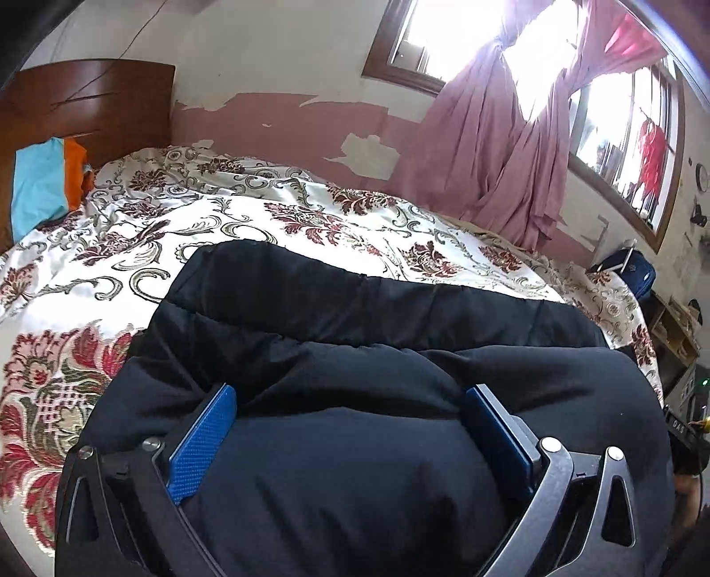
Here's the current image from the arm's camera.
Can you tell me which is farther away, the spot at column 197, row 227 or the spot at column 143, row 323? the spot at column 197, row 227
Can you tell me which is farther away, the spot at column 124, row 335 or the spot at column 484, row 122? the spot at column 484, row 122
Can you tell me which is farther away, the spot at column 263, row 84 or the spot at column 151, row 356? the spot at column 263, row 84
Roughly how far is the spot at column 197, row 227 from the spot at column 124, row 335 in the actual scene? 197 mm
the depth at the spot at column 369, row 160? 923 mm
